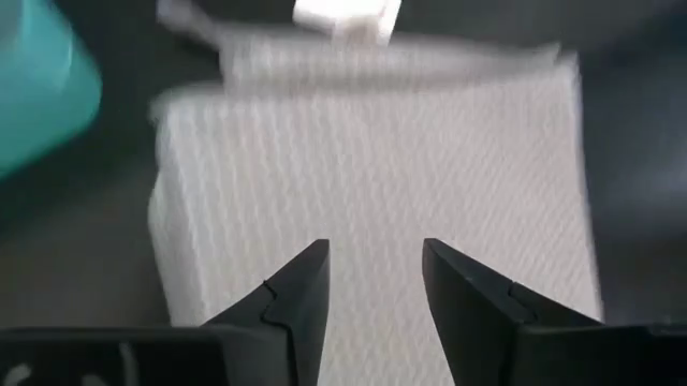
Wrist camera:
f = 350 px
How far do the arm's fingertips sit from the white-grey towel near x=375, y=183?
6.9 cm, roughly.
